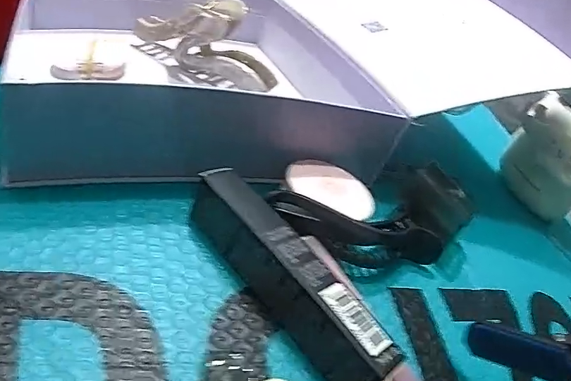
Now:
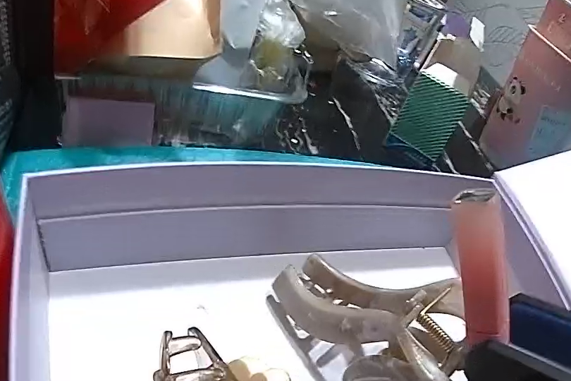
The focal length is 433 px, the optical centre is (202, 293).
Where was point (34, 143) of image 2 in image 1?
hidden
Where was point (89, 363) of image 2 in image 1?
[47, 48]
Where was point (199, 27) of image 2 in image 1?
out of view
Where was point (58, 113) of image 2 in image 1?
out of view
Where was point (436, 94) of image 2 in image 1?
out of view
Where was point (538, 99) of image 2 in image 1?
out of view
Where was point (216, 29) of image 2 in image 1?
out of view
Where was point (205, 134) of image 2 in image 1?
hidden
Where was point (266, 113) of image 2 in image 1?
out of view
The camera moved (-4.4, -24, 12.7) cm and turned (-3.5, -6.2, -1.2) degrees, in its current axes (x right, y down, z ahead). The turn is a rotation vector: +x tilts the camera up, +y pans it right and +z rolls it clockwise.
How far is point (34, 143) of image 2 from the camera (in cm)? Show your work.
Same point in image 1: hidden, so can't triangulate
Estimated depth ≈ 21.7 cm
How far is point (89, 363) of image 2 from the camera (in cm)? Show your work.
Same point in image 1: (47, 48)
Lens distortion: too large to triangulate
Estimated depth ≈ 16.0 cm
